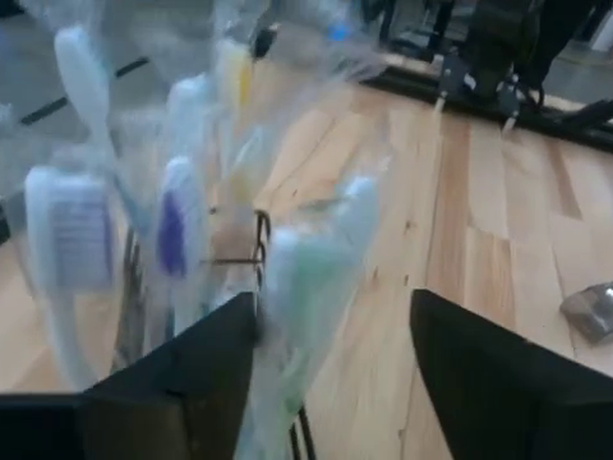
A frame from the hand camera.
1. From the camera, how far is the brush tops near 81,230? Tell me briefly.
Depth: 98 millimetres.
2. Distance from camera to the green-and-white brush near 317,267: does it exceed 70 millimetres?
Yes
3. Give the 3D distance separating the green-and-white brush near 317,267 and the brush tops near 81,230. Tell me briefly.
Roughly 57 millimetres.
